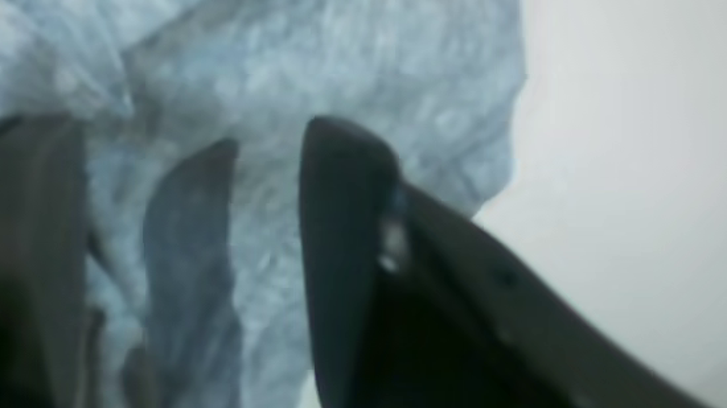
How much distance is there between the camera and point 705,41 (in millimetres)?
214

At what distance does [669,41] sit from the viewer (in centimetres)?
20.9

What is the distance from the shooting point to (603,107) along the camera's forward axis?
204 millimetres

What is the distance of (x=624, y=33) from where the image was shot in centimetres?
20.2
